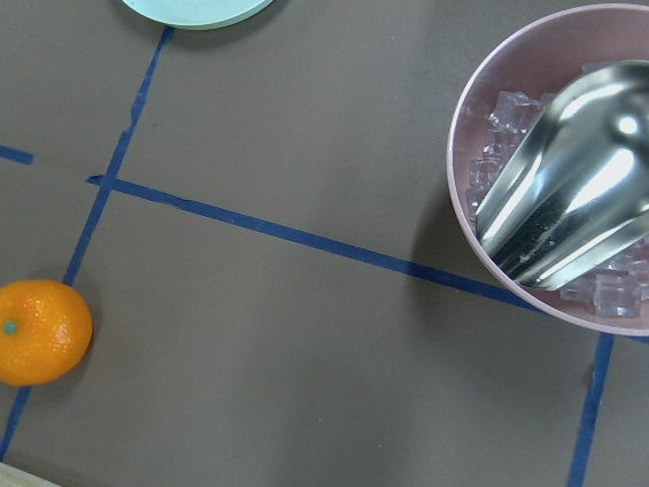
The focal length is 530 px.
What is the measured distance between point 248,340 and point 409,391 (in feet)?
0.412

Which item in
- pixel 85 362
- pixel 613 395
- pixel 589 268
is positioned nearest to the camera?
pixel 589 268

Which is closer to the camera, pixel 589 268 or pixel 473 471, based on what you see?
pixel 589 268

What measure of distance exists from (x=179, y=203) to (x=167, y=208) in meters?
0.011

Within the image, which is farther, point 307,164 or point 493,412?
point 307,164

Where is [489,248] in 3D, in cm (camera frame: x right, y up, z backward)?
(10.5, -0.3, -33.5)

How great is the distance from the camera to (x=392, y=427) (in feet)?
1.250

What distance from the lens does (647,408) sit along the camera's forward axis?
1.188ft

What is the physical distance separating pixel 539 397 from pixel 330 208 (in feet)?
0.677

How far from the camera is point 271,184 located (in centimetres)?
42.6

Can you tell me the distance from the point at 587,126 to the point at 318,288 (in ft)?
0.703

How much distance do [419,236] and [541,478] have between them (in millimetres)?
190

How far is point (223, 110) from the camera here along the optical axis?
44.3 cm

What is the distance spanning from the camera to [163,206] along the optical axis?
0.434 metres

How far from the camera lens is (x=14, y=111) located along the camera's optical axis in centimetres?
46.7

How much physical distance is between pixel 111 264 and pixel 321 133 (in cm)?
19.7

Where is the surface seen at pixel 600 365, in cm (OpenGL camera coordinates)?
(19.6, -8.7, -37.1)

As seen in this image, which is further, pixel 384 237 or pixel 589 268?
pixel 384 237

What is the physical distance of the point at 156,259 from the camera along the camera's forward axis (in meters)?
0.426

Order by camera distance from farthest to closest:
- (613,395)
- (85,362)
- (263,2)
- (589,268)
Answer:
(263,2) > (85,362) > (613,395) > (589,268)

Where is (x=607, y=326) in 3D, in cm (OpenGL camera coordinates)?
(15.9, -4.7, -29.3)

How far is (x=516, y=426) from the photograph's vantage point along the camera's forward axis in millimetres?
371

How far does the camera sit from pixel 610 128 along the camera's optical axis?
0.312 meters
